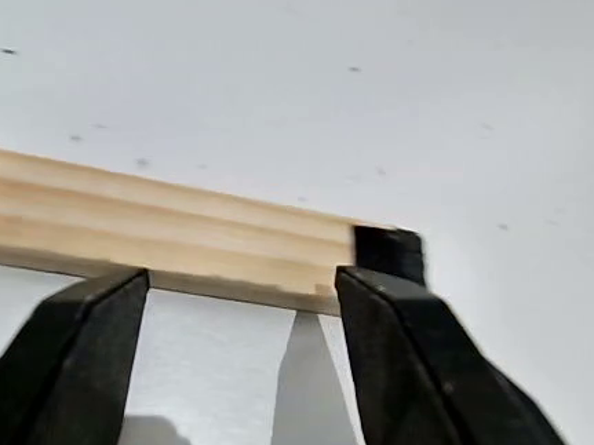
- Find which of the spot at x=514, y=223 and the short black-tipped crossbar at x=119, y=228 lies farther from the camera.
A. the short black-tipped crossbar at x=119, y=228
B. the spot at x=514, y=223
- B.
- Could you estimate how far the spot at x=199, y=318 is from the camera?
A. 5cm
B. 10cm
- B.
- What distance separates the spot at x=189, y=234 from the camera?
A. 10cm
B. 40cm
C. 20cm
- A.
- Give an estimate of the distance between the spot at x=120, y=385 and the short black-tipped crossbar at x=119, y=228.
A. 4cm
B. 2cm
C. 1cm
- A.
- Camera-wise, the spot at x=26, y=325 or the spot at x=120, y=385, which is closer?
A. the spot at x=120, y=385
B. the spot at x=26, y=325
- B.
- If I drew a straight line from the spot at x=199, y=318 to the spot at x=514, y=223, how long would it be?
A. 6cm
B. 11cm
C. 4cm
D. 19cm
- B.
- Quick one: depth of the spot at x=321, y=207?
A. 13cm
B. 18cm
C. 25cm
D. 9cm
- A.
